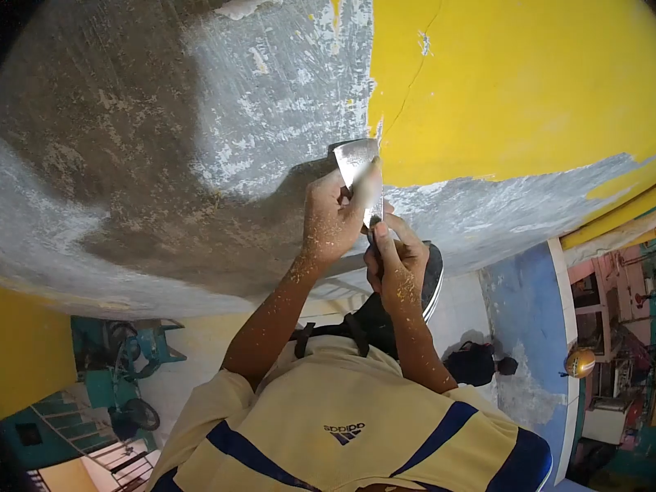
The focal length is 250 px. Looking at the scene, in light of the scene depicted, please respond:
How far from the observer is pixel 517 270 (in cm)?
198.6

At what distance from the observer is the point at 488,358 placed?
6.391 feet

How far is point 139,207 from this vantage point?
291 millimetres

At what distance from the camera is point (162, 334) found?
219.9 cm

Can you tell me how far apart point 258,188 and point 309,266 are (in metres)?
0.132

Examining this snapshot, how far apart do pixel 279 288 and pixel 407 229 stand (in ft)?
0.574

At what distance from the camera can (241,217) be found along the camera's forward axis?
0.402m

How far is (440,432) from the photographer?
7.22 inches

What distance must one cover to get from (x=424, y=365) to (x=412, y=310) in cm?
11.2

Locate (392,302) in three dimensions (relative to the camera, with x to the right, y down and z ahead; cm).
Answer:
(8.1, 7.2, 31.0)

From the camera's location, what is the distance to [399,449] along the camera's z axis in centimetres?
16.6

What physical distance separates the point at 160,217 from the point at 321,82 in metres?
0.322

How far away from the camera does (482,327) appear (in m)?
2.549

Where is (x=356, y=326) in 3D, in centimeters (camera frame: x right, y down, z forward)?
(6.9, 19.5, 58.6)

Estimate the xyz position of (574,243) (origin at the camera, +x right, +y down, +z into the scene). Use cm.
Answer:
(218.7, -3.3, 143.6)

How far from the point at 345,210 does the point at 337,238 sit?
0.031 m

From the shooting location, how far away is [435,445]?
16.4 cm

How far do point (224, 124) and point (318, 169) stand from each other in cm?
13.6
